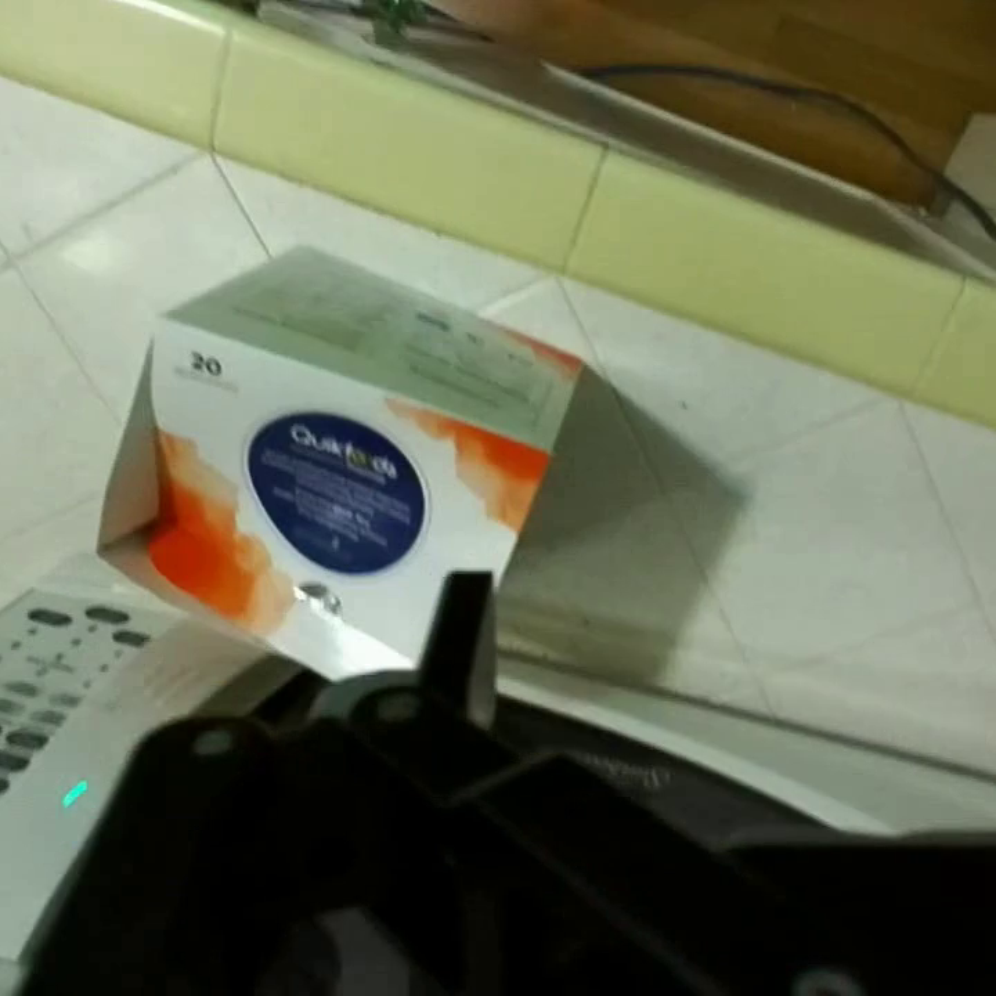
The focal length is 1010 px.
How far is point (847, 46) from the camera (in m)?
1.23
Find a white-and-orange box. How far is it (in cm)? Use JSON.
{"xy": [334, 458], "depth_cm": 33.8}
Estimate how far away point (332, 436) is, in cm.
33.3
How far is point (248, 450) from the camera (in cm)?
34.3
